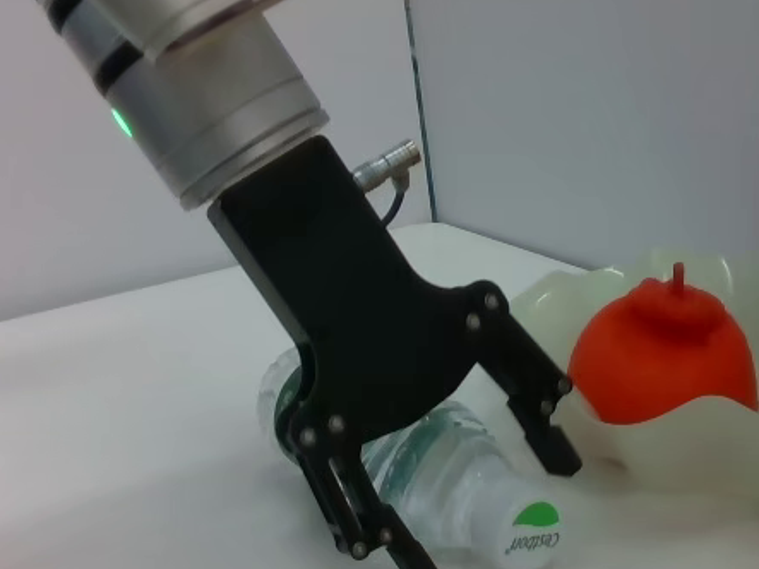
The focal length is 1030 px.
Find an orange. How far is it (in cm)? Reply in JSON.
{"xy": [663, 357], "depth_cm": 44.3}
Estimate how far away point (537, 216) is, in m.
0.78
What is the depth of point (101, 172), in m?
0.78
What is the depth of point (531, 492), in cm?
36.0
